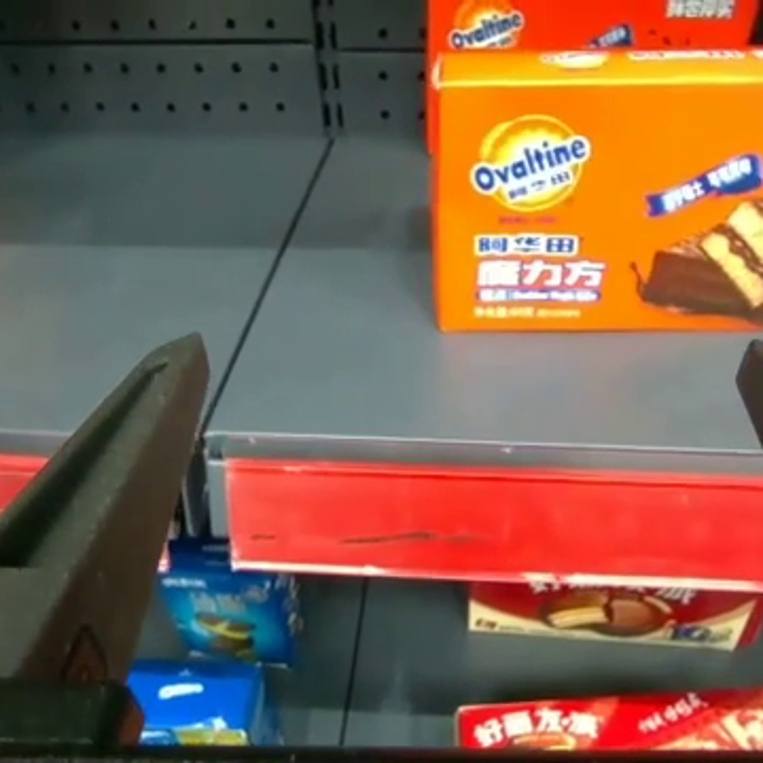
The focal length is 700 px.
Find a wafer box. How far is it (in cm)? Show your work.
Location: (679, 189)
Edge pixels: (707, 49), (707, 329)
Size in the image = 329 − 49 = 280 px
Real size ≈ 10.7 cm
Distance from the camera = focal length × real size / size in the image = 700 × 10.7 / 280 = 26.7 cm
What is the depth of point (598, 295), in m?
0.283
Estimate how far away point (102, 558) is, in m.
0.082
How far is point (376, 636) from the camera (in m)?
0.636
